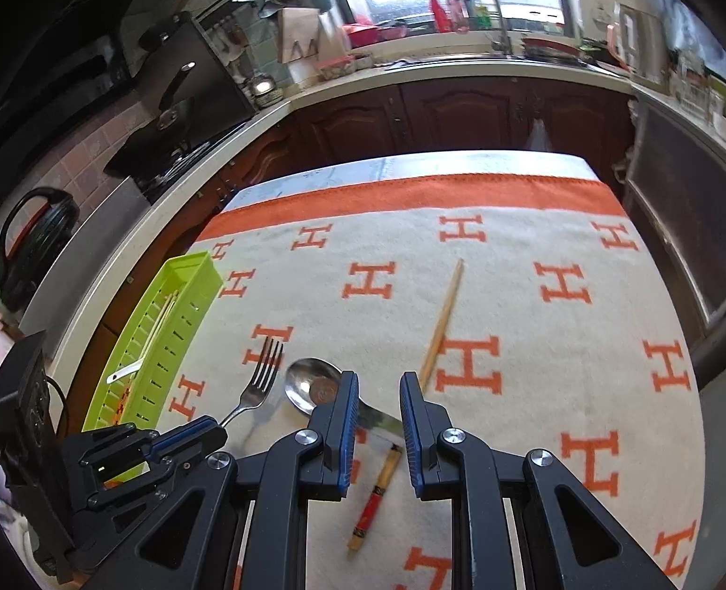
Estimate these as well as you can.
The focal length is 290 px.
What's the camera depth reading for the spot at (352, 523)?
138 mm.
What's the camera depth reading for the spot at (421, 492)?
64 mm.
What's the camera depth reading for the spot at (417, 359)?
202 mm.
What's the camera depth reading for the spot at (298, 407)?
198 mm.
